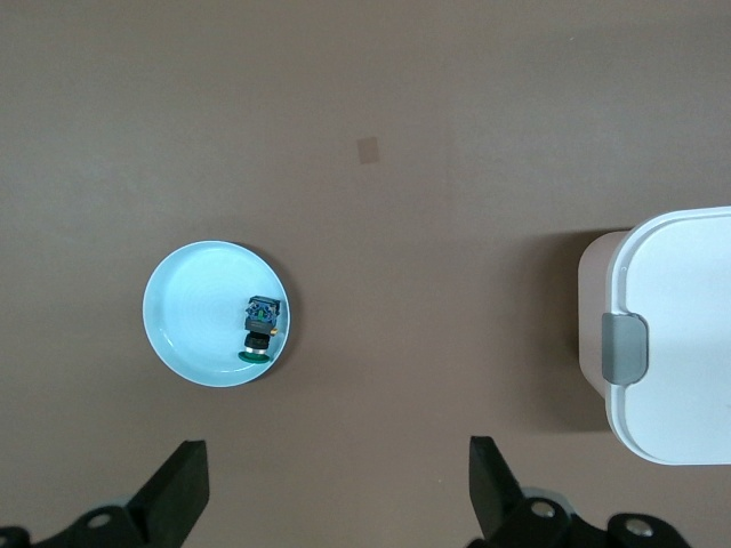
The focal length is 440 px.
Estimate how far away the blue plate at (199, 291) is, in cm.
55.8
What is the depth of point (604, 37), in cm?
50.2
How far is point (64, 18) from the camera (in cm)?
53.0
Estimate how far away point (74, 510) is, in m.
0.614
